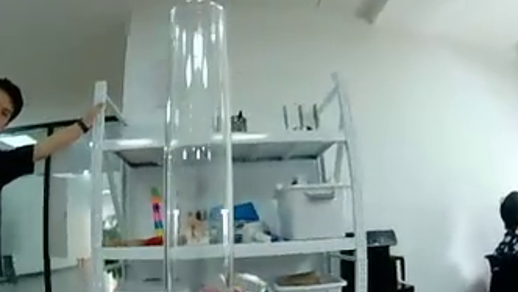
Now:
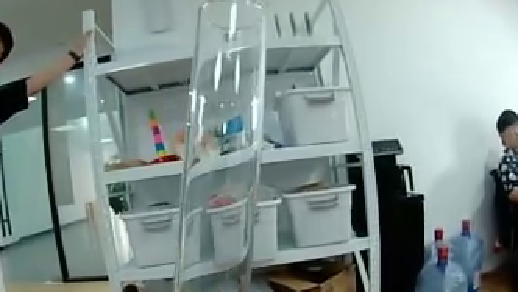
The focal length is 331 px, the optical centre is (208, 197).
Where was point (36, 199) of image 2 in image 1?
[30, 241]
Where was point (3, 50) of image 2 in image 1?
[13, 110]
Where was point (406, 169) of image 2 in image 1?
[399, 259]
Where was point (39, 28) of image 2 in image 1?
[53, 77]
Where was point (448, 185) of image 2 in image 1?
[441, 273]
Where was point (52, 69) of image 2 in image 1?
[59, 139]
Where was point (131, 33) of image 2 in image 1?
[141, 102]
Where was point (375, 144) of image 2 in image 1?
[369, 234]
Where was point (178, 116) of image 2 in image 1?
[180, 193]
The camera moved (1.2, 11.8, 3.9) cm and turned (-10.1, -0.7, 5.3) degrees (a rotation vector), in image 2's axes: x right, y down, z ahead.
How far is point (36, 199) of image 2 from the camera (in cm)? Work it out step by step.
Match in image 1: (30, 241)
Lens distortion: too large to triangulate
Estimated depth ≈ 327.0 cm
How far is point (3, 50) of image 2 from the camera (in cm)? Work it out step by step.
Match in image 1: (13, 110)
Lens distortion: too large to triangulate
Estimated depth ≈ 102.1 cm
